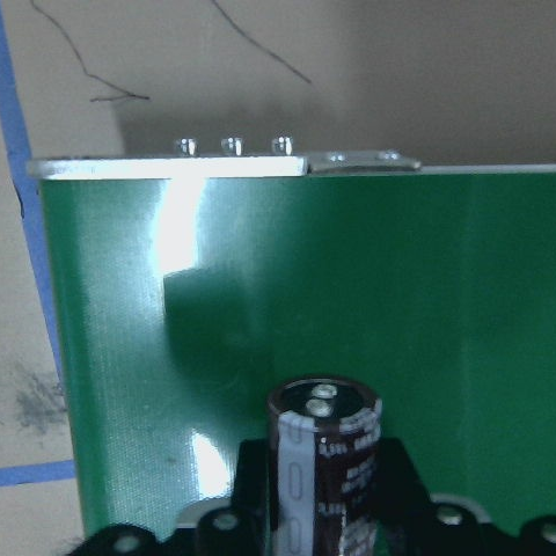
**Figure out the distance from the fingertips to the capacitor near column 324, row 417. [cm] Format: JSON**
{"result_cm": 3.8}

